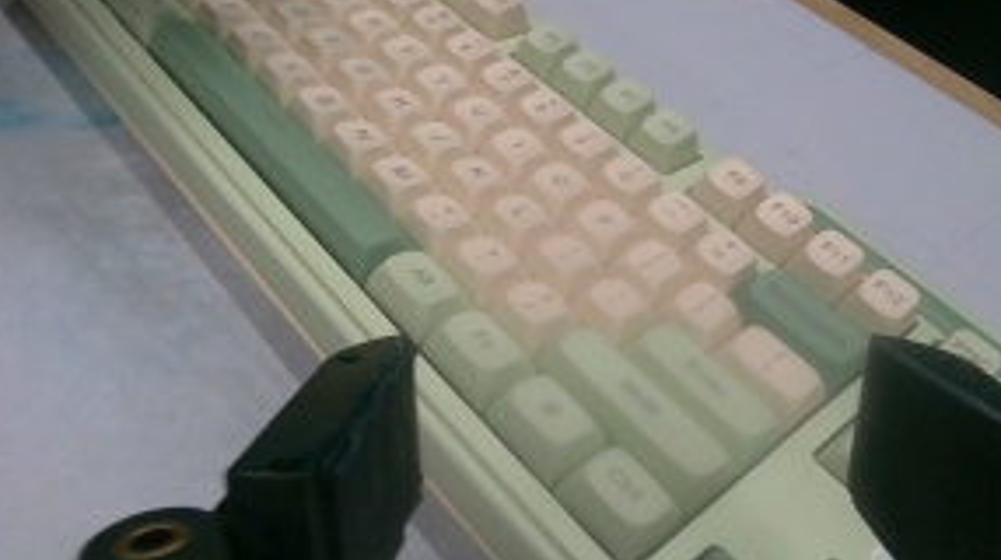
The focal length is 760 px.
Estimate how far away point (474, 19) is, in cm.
27.1
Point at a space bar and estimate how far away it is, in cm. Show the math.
Pixel: (358, 232)
Edge pixels: (254, 165), (297, 124)
Size in pixels = √((297 - 254)² + (165 - 124)²) = 59 px
True size ≈ 1.6 cm
Distance = focal length · true size / size in pixels = 760 · 1.6 / 59 = 20.6 cm
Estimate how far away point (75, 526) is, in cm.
15.2
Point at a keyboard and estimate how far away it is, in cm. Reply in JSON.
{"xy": [467, 197], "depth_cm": 20.8}
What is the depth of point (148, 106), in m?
0.217
